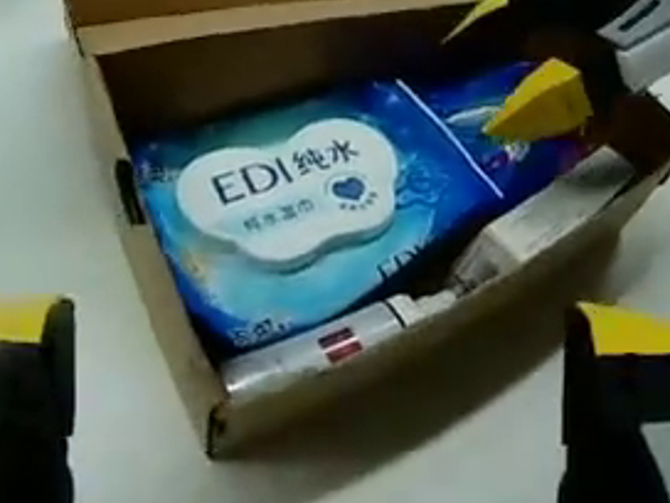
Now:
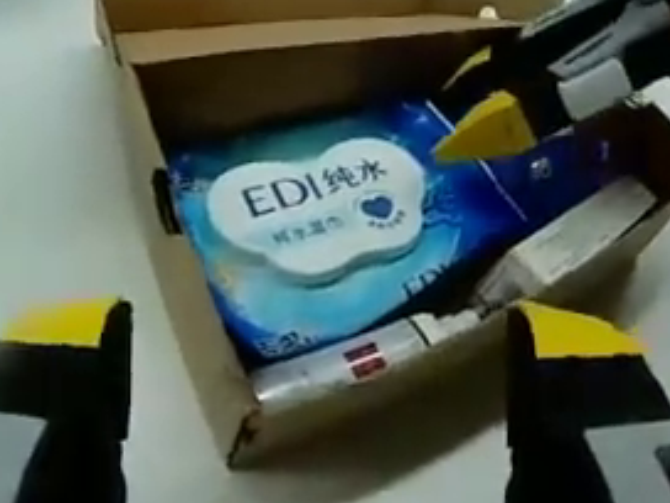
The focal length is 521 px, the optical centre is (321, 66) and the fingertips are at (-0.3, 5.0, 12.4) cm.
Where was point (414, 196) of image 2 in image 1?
[387, 177]
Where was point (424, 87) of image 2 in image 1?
[395, 65]
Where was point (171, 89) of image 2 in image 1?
[135, 79]
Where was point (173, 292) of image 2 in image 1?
[146, 283]
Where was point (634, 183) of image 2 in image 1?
[612, 156]
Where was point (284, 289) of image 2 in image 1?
[257, 276]
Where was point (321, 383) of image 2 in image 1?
[294, 371]
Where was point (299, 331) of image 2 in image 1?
[273, 318]
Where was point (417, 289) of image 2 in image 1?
[392, 271]
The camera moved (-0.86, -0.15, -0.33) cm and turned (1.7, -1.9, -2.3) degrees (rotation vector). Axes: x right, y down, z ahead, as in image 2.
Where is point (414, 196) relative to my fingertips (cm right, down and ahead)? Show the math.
In image 1: (387, 177)
Lens distortion: too large to triangulate
Depth ≈ 24.9 cm
Right of the camera ≈ 4.6 cm
Down from the camera ≈ 6.5 cm
Offset = (right, down, depth) - fingertips = (4.6, 6.5, 24.9) - (-0.3, 5.0, 12.4) = (4.9, 1.5, 12.5) cm
If I closed now, would that point be between the fingertips? no
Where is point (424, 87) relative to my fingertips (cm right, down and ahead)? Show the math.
In image 1: (395, 65)
Lens distortion: too large to triangulate
Depth ≈ 30.9 cm
Right of the camera = (x - centre x) · depth / focal length = (424 - 321) · 30.9 / 521 = 6.1 cm
Down from the camera = (y - centre y) · depth / focal length = (87 - 66) · 30.9 / 521 = 1.2 cm
Offset = (right, down, depth) - fingertips = (6.1, 1.2, 30.9) - (-0.3, 5.0, 12.4) = (6.4, -3.8, 18.5) cm
If I closed now, would that point be between the fingertips? no
